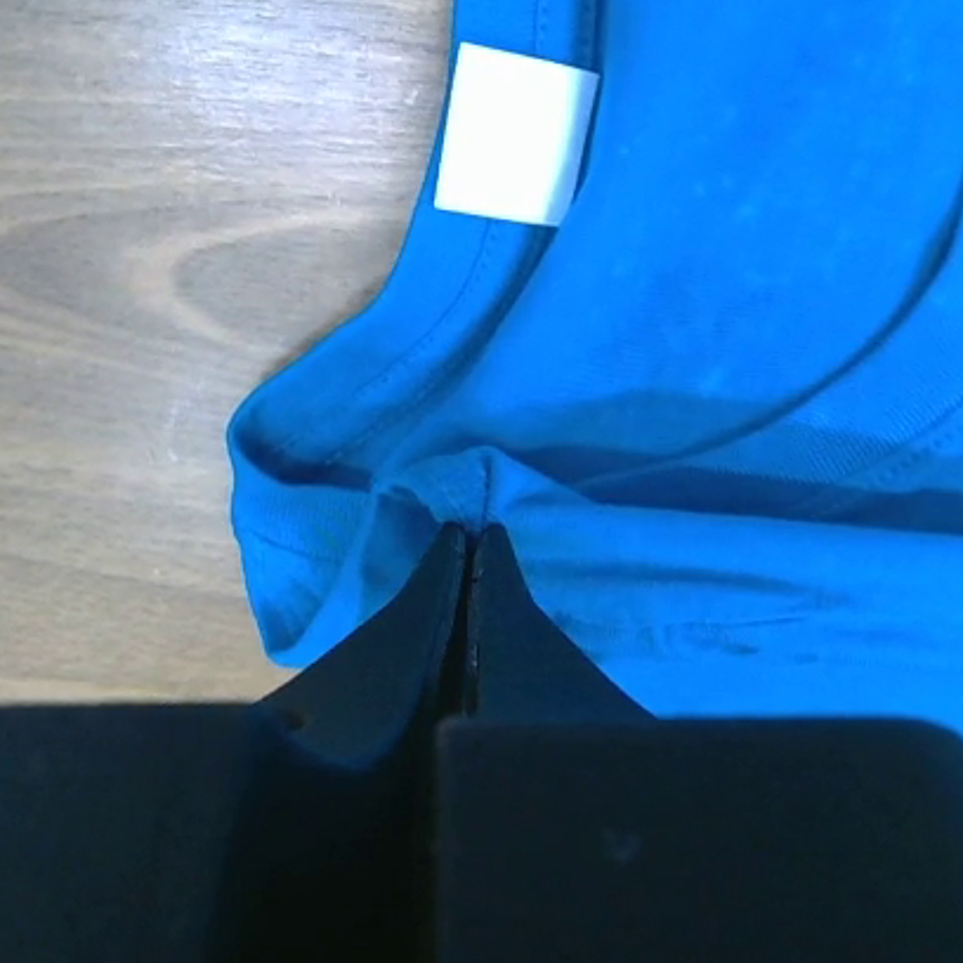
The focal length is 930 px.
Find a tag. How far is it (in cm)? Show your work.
Pixel: (518, 109)
Endpoints: (498, 219), (530, 57)
Span in the image = √((530 − 498)² + (219 − 57)²) = 165 px
True span ≈ 2.6 cm
Depth = focal length × true span / span in the image = 930 × 2.6 / 165 = 14.7 cm
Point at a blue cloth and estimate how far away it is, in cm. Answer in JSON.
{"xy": [860, 411], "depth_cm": 17.0}
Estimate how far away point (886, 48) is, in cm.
15.2
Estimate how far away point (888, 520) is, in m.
0.179
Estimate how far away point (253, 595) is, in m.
0.178
